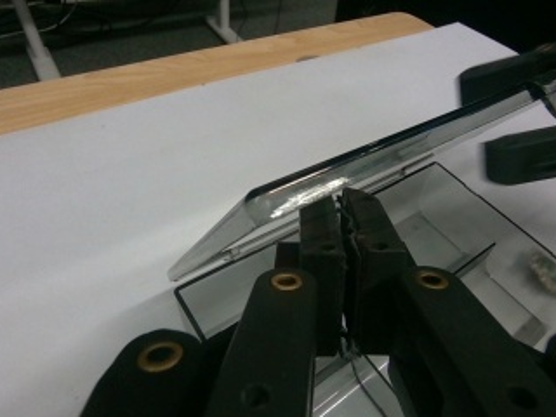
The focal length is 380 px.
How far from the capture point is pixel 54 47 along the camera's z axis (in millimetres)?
1567

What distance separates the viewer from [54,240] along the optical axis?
0.232 meters

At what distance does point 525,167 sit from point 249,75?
0.290 metres

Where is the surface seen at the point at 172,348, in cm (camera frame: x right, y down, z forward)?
(-1.6, 2.2, 5.9)

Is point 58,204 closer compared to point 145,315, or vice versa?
point 145,315

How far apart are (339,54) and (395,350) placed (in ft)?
1.347

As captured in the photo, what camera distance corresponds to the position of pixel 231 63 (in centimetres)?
42.9

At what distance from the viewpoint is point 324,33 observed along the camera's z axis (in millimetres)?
500

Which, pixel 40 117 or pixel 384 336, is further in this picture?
pixel 40 117

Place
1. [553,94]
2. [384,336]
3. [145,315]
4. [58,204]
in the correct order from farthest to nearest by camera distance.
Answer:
[58,204] → [145,315] → [553,94] → [384,336]

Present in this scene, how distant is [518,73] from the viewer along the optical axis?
19.2 centimetres

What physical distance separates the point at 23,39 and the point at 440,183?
1890 millimetres

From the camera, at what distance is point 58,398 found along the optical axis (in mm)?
177

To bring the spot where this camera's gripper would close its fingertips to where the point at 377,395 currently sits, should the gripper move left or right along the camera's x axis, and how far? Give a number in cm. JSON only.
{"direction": "right", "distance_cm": 3.3}

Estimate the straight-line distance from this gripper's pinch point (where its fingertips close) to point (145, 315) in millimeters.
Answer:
137

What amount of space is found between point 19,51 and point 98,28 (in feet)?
1.054

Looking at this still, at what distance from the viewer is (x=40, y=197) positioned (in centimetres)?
25.3

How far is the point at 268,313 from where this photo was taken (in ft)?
0.202

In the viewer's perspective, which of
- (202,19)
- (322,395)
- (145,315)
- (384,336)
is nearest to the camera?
(384,336)

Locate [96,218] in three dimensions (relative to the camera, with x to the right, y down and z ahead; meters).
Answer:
(-0.115, 0.006, 0.246)

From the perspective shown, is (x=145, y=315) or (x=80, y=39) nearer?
(x=145, y=315)

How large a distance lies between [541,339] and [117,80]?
41.4 cm

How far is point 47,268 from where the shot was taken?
220 mm

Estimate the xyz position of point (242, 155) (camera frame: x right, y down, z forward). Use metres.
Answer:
(-0.027, -0.041, 0.296)

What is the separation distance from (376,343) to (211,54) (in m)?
0.427

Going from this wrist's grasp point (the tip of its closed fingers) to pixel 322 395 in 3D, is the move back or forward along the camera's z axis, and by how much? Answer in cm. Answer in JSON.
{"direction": "forward", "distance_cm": 7.1}

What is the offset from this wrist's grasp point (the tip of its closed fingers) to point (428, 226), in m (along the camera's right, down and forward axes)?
(0.089, 0.005, 0.146)
